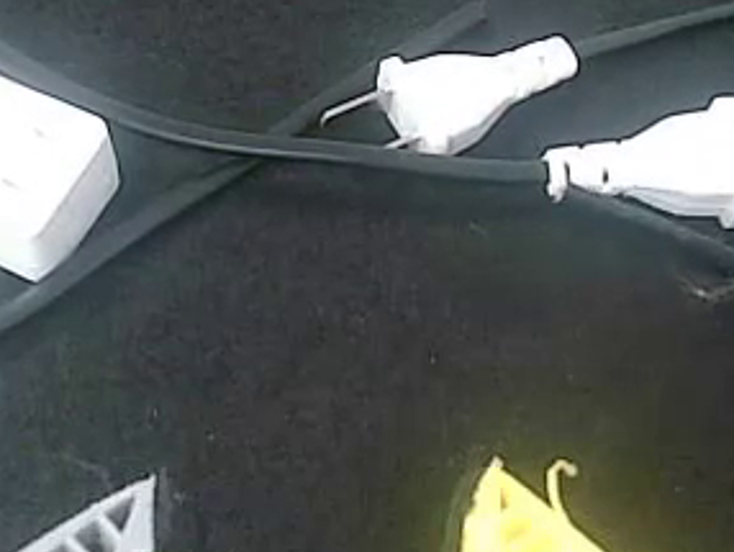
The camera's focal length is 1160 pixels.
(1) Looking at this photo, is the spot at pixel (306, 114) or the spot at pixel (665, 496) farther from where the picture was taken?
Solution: spot at pixel (306, 114)
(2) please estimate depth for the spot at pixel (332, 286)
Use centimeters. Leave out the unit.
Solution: 22.1
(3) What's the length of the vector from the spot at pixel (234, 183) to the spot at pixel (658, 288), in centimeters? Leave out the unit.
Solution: 8.4
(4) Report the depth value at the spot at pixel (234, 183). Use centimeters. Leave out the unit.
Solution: 23.2
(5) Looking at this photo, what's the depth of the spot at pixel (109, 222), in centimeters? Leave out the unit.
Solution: 22.3
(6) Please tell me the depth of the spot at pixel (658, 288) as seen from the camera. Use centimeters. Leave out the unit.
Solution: 22.4
